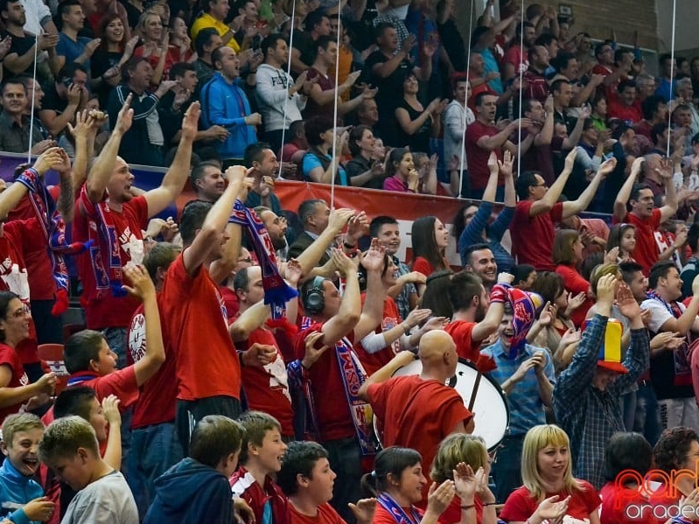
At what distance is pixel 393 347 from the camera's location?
13.6m

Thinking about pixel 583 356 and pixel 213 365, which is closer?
pixel 213 365

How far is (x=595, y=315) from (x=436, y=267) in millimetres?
3563

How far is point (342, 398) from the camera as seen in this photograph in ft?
41.0

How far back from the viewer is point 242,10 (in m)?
22.0

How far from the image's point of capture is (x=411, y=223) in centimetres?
1906

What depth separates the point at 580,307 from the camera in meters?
17.2

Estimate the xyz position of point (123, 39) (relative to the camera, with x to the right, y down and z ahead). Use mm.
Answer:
(-1829, -1800, 19558)

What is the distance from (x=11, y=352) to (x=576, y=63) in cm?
1648

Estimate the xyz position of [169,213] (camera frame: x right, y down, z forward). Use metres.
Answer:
(-1.21, -0.32, 16.25)

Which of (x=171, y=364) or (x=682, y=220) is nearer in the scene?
(x=171, y=364)

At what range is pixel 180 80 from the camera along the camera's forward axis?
62.3 ft

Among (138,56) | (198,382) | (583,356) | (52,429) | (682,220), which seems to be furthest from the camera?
(682,220)

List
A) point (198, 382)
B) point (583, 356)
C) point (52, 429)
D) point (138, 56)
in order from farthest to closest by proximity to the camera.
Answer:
point (138, 56), point (583, 356), point (198, 382), point (52, 429)

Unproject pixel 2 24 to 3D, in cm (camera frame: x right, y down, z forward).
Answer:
(-258, -177, 1793)

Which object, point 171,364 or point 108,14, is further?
point 108,14

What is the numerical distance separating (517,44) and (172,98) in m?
7.76

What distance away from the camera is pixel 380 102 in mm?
23148

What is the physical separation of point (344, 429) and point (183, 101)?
691 cm

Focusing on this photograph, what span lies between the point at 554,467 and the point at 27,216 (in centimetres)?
390

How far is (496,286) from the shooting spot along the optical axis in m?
13.2

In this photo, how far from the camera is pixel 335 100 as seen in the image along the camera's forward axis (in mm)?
20704

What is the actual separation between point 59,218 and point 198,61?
22.9ft
